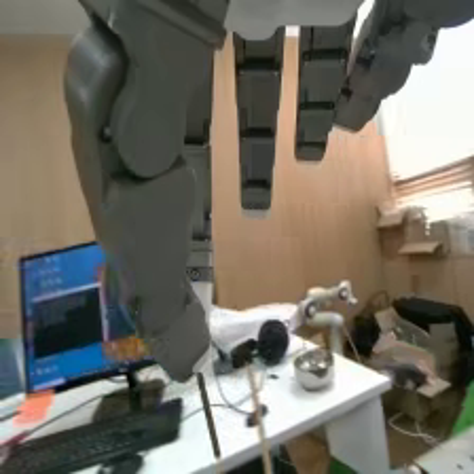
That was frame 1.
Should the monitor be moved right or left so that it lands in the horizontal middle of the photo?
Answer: Right.
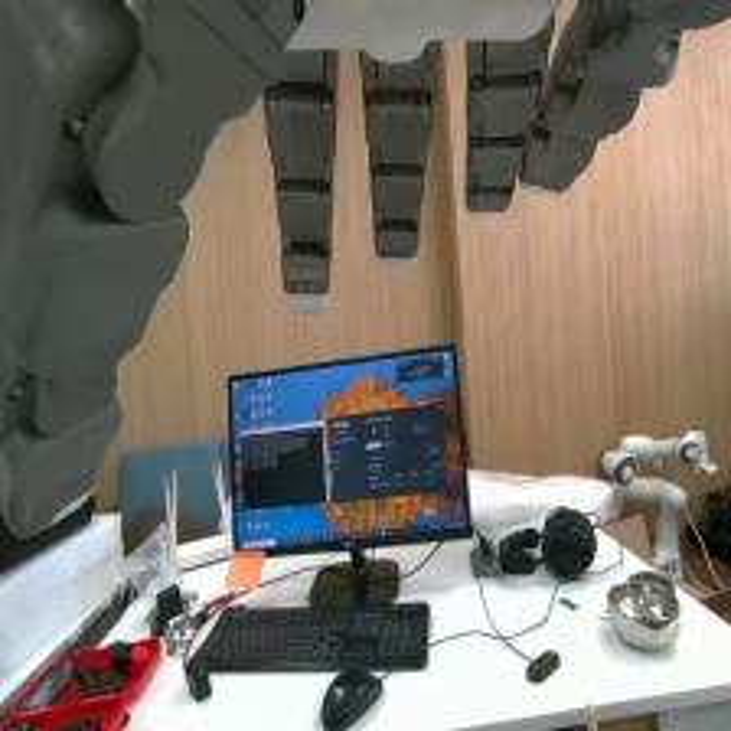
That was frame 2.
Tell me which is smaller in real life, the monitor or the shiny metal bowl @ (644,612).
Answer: The shiny metal bowl.
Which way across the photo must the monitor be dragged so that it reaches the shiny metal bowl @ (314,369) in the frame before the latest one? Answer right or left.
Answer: Right.
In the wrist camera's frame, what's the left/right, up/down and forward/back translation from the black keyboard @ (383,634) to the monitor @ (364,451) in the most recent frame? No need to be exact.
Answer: Left by 0.04 m, up by 0.23 m and forward by 0.19 m.
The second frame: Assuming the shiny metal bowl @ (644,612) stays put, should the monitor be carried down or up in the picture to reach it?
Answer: Down.
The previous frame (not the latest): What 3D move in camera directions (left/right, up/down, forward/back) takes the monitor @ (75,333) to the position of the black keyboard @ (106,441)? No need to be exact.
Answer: Right by 0.18 m, down by 0.15 m and back by 0.18 m.
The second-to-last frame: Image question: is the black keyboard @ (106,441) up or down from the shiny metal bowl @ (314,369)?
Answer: Down.
